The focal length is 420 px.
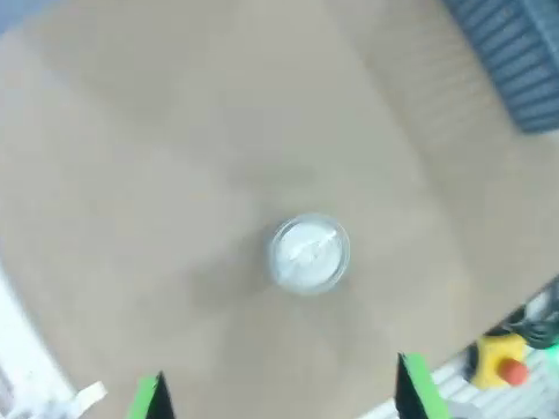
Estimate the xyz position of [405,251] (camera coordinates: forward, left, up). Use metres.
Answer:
(0.436, -0.137, -0.043)

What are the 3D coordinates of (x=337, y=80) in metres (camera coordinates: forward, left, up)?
(0.433, -0.062, 0.140)

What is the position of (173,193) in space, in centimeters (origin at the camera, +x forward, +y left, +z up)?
(41.4, 10.7, 1.8)

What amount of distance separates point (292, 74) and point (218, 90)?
0.260 feet

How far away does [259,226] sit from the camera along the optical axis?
421 millimetres

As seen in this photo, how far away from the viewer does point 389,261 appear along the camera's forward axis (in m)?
0.434

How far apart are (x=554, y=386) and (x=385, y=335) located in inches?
18.02

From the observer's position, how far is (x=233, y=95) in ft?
1.384

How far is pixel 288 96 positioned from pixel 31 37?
0.308 meters

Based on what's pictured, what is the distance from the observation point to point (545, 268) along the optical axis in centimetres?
45.5

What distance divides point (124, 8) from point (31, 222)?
0.257 m

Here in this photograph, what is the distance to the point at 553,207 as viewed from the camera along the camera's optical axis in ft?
1.505

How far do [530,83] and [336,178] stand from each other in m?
0.249

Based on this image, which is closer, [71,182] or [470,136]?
[71,182]

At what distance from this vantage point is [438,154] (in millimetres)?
443

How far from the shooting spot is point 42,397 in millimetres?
383

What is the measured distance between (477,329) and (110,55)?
20.47 inches

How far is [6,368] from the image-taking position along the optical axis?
38.1cm

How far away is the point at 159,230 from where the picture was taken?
0.411 metres
